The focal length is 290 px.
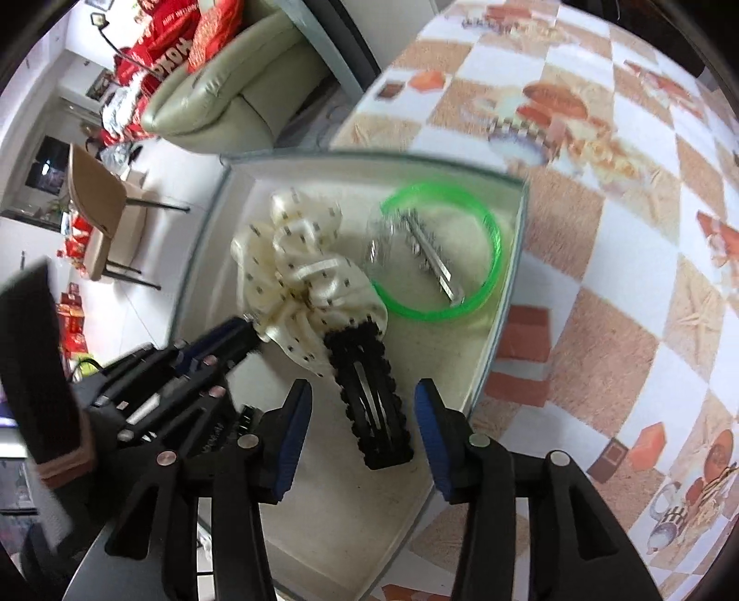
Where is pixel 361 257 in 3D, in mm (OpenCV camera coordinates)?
(0, -34, 165)

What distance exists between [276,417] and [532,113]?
0.235 metres

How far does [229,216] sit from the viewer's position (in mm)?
204

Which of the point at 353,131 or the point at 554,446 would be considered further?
the point at 353,131

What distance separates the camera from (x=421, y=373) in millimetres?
146

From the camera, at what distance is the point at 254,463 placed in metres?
0.071

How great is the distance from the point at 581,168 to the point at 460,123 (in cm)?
8.8

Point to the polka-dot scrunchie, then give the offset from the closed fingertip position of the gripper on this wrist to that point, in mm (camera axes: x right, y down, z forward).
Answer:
(300, 278), offset (-31, -55, 6)

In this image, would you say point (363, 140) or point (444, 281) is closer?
point (444, 281)

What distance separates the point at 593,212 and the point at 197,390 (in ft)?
0.772

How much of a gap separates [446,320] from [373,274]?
0.048 meters

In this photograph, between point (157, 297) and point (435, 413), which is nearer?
point (435, 413)

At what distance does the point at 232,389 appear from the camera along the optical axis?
19.3 centimetres

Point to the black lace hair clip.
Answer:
(370, 398)

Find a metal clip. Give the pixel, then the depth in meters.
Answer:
[432, 259], 0.148 meters

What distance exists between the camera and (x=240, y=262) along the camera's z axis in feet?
0.427

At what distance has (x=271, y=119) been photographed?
2.303 feet

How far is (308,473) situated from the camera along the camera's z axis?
6.36 inches

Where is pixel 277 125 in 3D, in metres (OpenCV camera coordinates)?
(-0.277, -0.620, 0.747)

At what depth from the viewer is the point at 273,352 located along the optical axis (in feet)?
0.593
